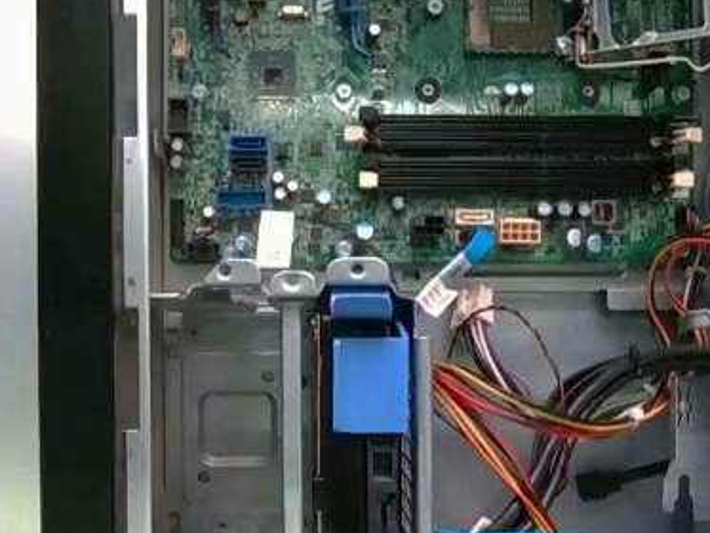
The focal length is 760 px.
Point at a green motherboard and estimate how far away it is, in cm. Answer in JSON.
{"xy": [402, 21], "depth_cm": 35.0}
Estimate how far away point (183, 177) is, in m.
0.347
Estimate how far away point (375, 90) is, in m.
0.348
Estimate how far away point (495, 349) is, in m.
0.362
